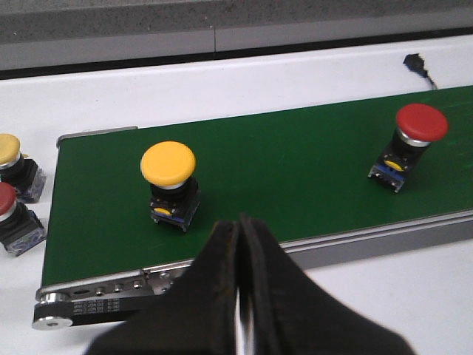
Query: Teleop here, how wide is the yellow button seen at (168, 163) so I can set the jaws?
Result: roughly 3.8 cm
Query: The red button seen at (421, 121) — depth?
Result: roughly 29.1 cm
